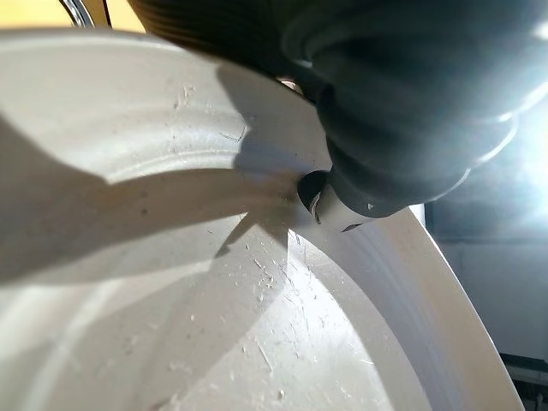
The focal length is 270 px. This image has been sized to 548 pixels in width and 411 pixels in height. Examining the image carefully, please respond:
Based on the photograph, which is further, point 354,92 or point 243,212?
point 243,212

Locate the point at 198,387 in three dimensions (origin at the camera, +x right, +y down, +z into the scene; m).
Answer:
(-0.023, 0.047, 0.076)

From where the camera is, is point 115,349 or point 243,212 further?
point 243,212

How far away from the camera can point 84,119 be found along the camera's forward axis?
6.5 centimetres

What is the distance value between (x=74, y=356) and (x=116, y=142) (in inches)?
2.10

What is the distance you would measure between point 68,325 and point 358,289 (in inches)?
4.21

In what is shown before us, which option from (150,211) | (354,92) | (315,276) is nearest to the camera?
(354,92)

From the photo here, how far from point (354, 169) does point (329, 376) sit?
0.079 metres

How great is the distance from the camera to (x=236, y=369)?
0.083m

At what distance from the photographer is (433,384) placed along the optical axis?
136mm

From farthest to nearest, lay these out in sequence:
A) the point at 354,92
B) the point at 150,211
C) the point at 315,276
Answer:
the point at 315,276, the point at 150,211, the point at 354,92

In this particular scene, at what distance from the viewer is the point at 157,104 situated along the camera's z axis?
0.251ft

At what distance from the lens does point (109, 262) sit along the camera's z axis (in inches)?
2.84

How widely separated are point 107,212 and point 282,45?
63 mm

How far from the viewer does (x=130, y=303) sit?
72mm

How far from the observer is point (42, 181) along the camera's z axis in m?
0.060

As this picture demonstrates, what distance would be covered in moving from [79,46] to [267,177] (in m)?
0.065

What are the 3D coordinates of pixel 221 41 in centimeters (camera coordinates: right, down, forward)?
(-1.8, -5.5, 8.2)

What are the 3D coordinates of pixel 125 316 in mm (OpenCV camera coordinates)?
(-41, 25, 71)

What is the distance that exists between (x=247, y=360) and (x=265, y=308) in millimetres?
17

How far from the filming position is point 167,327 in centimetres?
7.6

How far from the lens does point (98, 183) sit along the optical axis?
0.231 ft

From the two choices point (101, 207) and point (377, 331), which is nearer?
point (101, 207)
